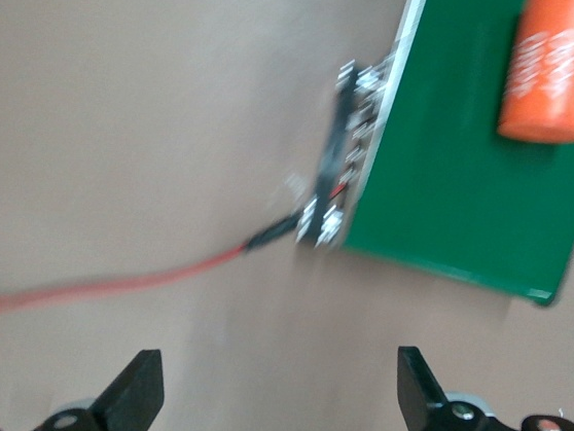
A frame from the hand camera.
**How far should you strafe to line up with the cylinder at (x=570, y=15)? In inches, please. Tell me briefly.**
Maybe 6.1 inches to the right.

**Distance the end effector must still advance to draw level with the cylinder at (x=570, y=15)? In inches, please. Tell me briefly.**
Around 2.6 inches forward.

